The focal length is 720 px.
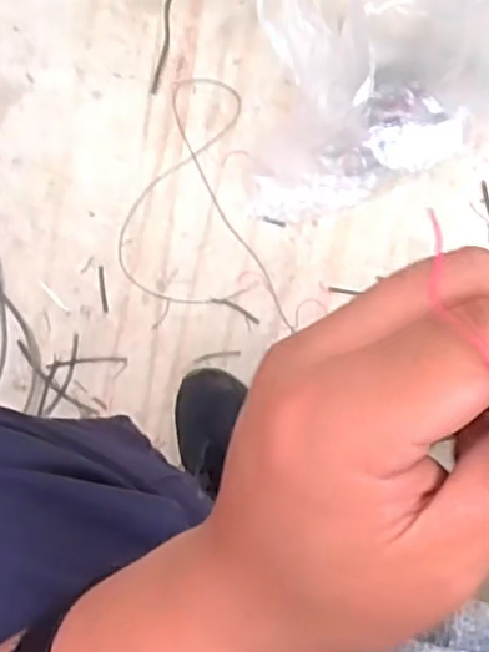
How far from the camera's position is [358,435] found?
5.53 inches

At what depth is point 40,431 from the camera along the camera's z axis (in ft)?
1.192

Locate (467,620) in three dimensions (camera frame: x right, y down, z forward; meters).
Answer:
(0.160, 0.212, 0.479)

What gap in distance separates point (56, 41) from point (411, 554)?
0.862 m

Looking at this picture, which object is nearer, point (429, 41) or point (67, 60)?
point (429, 41)

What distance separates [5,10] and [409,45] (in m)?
0.497

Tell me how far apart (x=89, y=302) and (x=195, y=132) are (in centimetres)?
22.1

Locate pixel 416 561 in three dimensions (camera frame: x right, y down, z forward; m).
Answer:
(0.037, 0.051, 0.146)

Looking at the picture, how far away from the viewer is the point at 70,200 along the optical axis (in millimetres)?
867

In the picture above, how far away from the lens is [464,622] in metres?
0.478

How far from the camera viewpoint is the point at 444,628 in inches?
18.86

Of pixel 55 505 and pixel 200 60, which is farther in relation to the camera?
pixel 200 60

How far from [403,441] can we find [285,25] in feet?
1.761

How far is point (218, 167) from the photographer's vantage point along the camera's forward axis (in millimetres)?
820

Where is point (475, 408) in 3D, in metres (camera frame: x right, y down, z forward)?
(0.046, 0.016, 0.137)

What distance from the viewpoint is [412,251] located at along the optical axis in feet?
2.462

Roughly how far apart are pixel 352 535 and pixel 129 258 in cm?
71.4

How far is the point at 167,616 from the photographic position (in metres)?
0.186

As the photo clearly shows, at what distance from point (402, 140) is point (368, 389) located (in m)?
0.639

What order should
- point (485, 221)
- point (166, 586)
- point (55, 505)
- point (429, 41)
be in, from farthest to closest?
point (485, 221), point (429, 41), point (55, 505), point (166, 586)

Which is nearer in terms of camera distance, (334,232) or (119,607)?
(119,607)

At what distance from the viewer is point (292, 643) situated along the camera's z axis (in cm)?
17.3

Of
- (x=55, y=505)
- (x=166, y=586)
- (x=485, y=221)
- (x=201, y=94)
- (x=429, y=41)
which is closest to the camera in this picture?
(x=166, y=586)
